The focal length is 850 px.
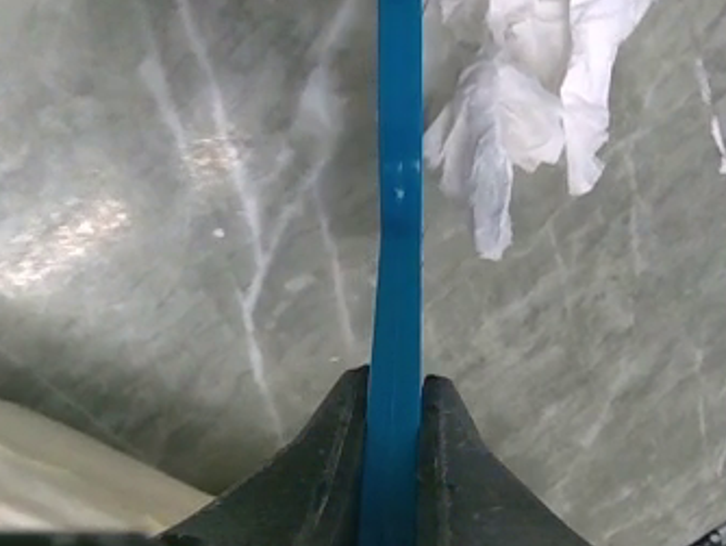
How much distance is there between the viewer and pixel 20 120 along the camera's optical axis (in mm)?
221

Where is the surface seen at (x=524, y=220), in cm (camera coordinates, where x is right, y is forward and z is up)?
(5.3, 27.3, 1.7)

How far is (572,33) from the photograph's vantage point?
248 millimetres

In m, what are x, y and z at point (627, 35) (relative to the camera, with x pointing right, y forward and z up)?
(0.080, 0.254, 0.072)

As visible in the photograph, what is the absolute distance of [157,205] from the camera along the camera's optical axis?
0.24m

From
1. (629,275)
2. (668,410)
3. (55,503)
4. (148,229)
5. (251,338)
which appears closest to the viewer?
(55,503)

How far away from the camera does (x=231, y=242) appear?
25.0cm

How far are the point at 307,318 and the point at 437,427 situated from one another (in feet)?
0.52

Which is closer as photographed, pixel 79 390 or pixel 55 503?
pixel 55 503

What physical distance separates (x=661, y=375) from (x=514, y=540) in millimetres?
264

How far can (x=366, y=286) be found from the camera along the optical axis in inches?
10.54

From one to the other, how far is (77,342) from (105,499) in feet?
0.16

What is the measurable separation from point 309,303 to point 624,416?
0.457 feet

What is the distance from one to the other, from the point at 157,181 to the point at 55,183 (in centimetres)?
2.6

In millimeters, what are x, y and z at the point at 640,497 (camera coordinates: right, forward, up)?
(116, 346, -94)

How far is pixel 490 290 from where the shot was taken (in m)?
0.28

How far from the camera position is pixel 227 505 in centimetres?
8.6

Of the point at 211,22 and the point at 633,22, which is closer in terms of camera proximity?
the point at 211,22

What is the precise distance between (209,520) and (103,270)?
173mm

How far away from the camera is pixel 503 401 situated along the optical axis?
0.30 meters

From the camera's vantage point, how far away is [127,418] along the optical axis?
0.872 feet

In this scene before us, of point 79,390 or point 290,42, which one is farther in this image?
point 79,390

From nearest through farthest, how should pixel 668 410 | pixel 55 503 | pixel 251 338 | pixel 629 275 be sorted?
pixel 55 503 < pixel 251 338 < pixel 629 275 < pixel 668 410
